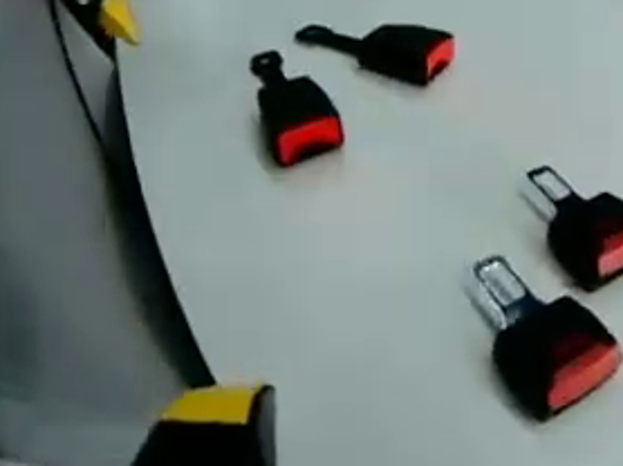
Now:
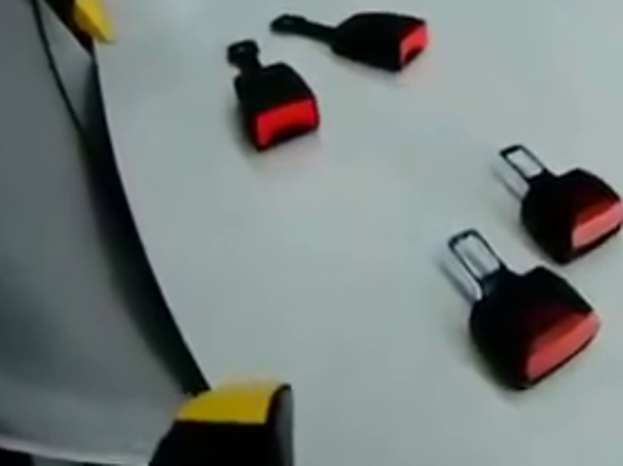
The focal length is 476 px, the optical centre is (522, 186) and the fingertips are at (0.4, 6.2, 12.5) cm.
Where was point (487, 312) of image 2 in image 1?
[511, 341]
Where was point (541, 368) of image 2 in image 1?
[564, 399]
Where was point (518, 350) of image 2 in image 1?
[542, 380]
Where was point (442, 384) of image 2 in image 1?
[464, 414]
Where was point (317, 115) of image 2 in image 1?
[341, 131]
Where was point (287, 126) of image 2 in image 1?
[311, 143]
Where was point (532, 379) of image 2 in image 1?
[554, 410]
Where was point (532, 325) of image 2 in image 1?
[556, 356]
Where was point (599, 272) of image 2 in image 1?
out of view
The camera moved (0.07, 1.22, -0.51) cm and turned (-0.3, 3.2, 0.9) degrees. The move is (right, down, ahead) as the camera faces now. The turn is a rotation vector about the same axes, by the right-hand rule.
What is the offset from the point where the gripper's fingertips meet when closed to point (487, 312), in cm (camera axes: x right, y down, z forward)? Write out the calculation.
In image 1: (511, 341)
Lens distortion: too large to triangulate
Depth by eye ≈ 21.8 cm
Right of the camera = (x - centre x) × depth / focal length = (487 - 522) × 21.8 / 476 = -1.6 cm
Down from the camera = (y - centre y) × depth / focal length = (312 - 186) × 21.8 / 476 = 5.8 cm
From the fingertips = (right, down, depth) - fingertips = (-1.6, 5.8, 21.8) - (0.4, 6.2, 12.5) = (-2.0, -0.4, 9.3) cm
Would the fingertips close on that exact spot? no
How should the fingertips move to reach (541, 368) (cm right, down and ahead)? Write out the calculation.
In image 1: (564, 399)
Lens distortion: too large to triangulate
Depth by eye ≈ 20.7 cm
Right of the camera ≈ 0.9 cm
Down from the camera ≈ 8.3 cm
From the fingertips = (right, down, depth) - fingertips = (0.9, 8.3, 20.7) - (0.4, 6.2, 12.5) = (0.5, 2.1, 8.2) cm
Would the fingertips close on that exact spot? no
